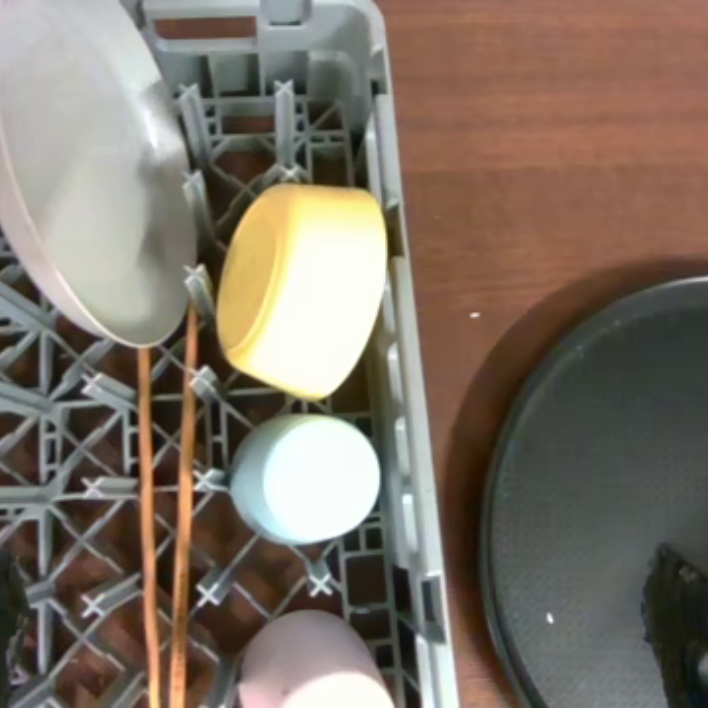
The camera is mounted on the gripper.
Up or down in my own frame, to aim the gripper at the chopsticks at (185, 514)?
Down

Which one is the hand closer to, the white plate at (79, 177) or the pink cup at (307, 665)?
The pink cup

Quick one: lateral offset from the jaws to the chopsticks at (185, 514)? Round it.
Left by 0.09 metres

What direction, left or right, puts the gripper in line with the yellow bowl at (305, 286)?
Left

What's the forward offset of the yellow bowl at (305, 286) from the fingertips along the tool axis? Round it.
0.21 metres

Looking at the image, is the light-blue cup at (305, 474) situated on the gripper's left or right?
Left

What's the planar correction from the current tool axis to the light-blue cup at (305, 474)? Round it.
Left by 0.02 metres, then down by 0.11 metres

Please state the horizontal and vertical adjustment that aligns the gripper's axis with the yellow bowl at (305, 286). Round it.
Left by 0.02 metres, then down by 0.03 metres

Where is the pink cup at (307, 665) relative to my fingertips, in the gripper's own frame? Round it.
Left by 0.01 metres, then down by 0.19 metres, then forward by 0.13 metres

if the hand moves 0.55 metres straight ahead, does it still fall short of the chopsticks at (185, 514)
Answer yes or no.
No

